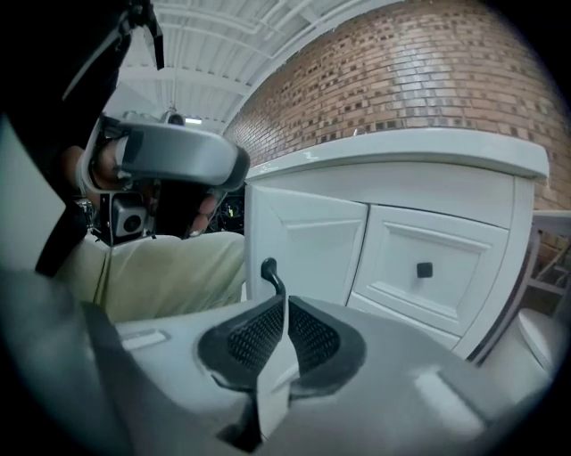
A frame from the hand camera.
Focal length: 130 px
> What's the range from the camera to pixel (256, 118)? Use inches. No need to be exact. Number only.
64
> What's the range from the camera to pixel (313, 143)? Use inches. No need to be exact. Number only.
37
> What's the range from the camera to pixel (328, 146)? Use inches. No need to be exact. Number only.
11
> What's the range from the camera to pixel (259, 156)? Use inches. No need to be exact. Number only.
63
